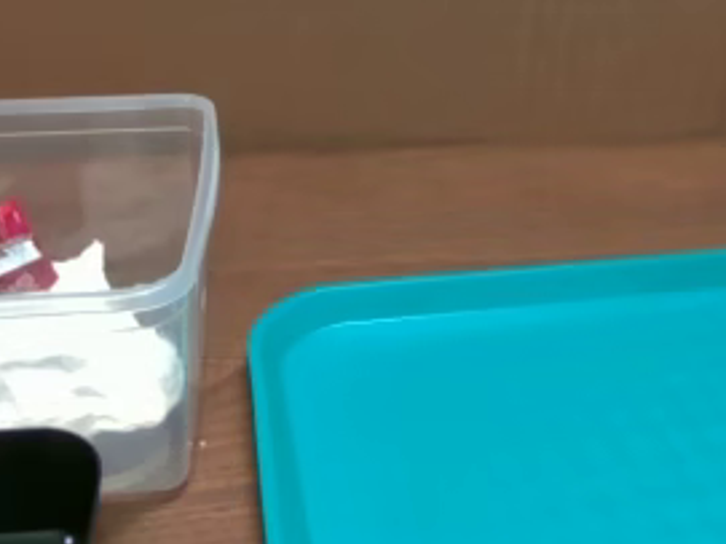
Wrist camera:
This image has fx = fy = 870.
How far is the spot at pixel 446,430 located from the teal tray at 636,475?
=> 3.0 inches
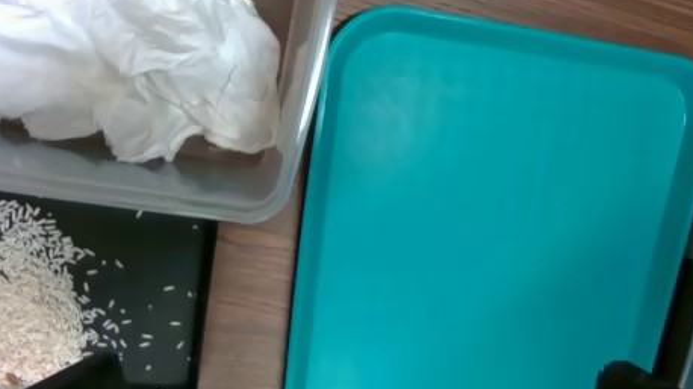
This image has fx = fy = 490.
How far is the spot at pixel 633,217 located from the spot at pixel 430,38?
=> 8.5 inches
